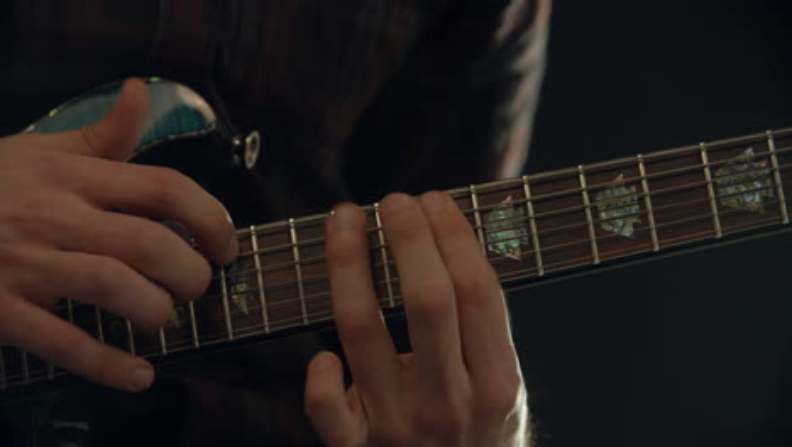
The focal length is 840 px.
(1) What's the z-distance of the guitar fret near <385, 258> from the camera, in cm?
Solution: Maybe 37.1 cm.
